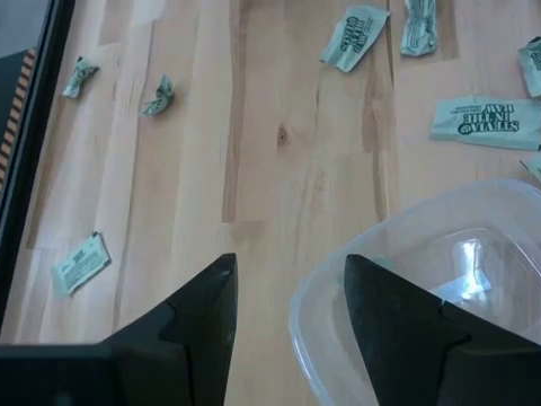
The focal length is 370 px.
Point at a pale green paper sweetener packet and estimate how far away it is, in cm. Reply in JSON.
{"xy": [357, 32], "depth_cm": 27.8}
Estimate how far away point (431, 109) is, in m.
0.247
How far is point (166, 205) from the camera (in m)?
0.310
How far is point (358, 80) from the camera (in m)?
0.273
